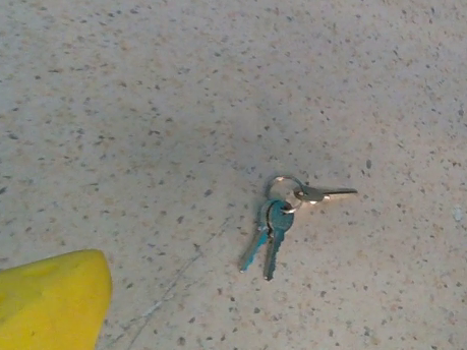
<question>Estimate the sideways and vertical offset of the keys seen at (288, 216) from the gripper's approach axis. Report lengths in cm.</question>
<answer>0.4 cm to the left / 6.2 cm down</answer>
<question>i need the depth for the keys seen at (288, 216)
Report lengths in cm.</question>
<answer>~20.7 cm</answer>
